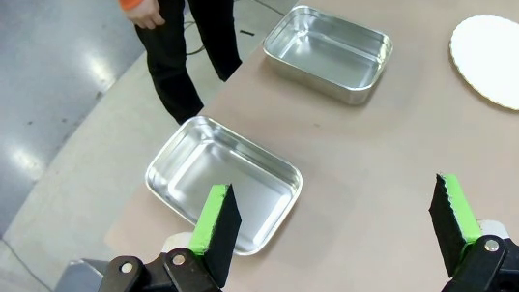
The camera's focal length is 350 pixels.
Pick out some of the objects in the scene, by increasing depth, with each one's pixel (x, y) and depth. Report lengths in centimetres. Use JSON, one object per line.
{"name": "rectangular metal tray", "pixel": [203, 153], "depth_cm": 48.4}
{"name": "rectangular metal tray", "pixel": [343, 60], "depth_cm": 58.0}

